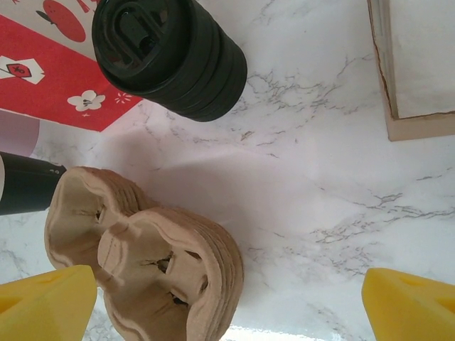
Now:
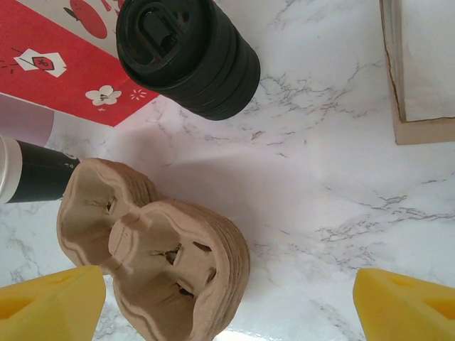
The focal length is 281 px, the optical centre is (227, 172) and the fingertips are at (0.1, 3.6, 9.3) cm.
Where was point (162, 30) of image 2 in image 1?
[140, 31]
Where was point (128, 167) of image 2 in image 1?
[115, 174]
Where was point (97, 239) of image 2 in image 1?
[86, 250]
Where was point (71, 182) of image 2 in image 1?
[57, 192]
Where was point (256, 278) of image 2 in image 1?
[251, 283]
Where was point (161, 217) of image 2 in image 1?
[150, 226]
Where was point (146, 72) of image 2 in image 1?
[126, 76]
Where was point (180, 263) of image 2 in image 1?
[172, 272]
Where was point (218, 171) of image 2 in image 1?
[209, 174]
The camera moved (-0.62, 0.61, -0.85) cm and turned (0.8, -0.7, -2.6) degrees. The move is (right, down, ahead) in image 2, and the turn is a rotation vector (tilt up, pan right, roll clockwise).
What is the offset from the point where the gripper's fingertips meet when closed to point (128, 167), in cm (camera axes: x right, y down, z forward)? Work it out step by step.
Same point in image 1: (115, 174)
Lens distortion: small
With the camera's turn undone = (115, 174) rotated by (-0.8, 0.7, 2.6) degrees = (119, 173)
Parallax in x = 119 − 128 = -9 px, too small to triangulate
Estimated depth ≈ 28.7 cm
Right of the camera = (x − centre x) × depth / focal length = (128 − 227) × 28.7 / 281 = -10.1 cm
Down from the camera = (y − centre y) × depth / focal length = (167 − 172) × 28.7 / 281 = -0.5 cm
Offset = (right, down, depth) − fingertips = (-10.1, -0.5, 28.7) − (0.1, 3.6, 9.3) = (-10.2, -4.1, 19.4) cm
Would closing now pinch that exact spot? no
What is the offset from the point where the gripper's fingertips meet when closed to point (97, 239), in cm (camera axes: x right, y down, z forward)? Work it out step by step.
Same point in image 1: (86, 250)
Lens distortion: small, but the point shifts too little to triangulate reliably
Estimated depth ≈ 29.2 cm
Right of the camera ≈ -13.7 cm
Down from the camera ≈ 7.0 cm
Offset = (right, down, depth) − fingertips = (-13.7, 7.0, 29.2) − (0.1, 3.6, 9.3) = (-13.8, 3.4, 19.9) cm
Would closing now pinch that exact spot? no
